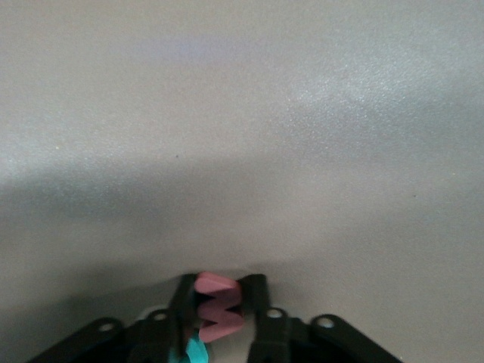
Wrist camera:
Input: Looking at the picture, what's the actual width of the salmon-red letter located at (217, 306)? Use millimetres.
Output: 22 millimetres.
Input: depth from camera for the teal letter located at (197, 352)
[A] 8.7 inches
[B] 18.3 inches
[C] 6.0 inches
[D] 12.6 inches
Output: [C] 6.0 inches
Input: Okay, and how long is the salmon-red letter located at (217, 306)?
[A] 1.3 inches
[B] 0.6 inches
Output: [A] 1.3 inches
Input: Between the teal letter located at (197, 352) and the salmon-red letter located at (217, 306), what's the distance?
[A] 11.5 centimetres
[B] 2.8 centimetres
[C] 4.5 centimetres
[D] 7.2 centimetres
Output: [B] 2.8 centimetres
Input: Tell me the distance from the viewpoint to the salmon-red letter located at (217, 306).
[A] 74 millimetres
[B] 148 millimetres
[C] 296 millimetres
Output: [B] 148 millimetres
